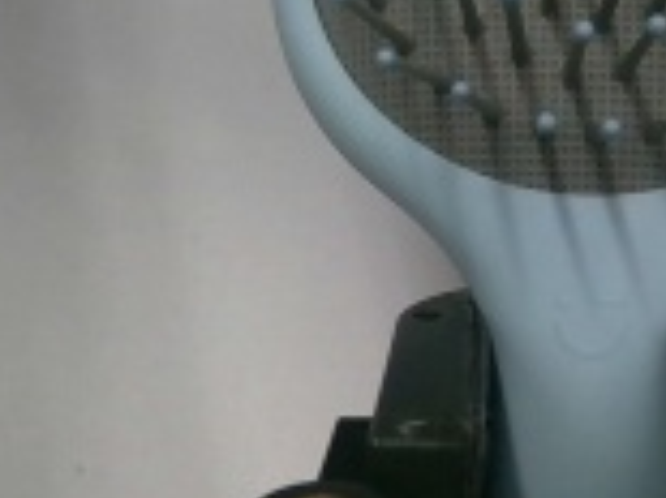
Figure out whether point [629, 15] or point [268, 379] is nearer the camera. Point [629, 15].
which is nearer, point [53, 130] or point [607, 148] Point [607, 148].
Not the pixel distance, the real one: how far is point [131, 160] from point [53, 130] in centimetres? 2.4 cm.
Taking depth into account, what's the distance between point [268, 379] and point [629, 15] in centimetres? 19.8 cm.
